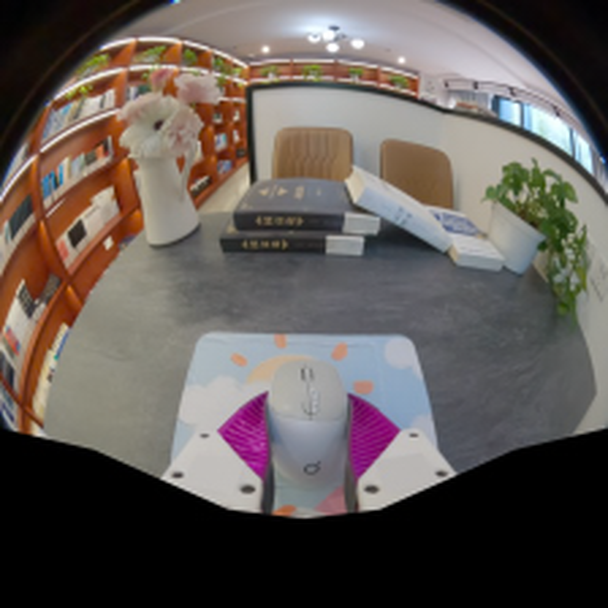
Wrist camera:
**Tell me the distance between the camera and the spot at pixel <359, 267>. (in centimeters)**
35.7 cm

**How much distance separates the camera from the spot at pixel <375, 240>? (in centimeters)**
41.6 cm

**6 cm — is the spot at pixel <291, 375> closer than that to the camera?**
no

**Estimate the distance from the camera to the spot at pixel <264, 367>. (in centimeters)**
23.8 cm

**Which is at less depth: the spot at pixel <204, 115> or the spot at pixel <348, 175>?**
the spot at pixel <348, 175>

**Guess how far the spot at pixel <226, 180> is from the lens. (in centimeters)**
315.8 cm

